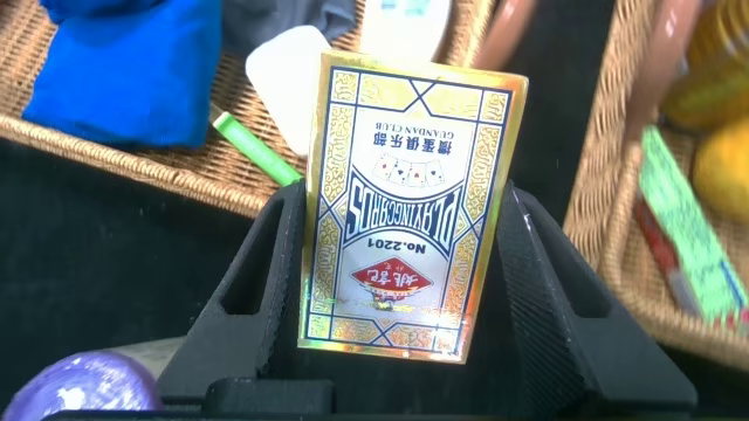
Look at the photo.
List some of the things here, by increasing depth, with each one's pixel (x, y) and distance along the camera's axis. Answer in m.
1. purple lid bottle: [97, 379], 0.144 m
2. wicker basket: [599, 221], 0.215 m
3. yellow fruit: [721, 165], 0.225 m
4. blue cloth: [115, 71], 0.234 m
5. white plastic object: [283, 71], 0.246 m
6. green marker: [258, 152], 0.256 m
7. white plastic object: [414, 30], 0.262 m
8. wicker basket: [215, 174], 0.266 m

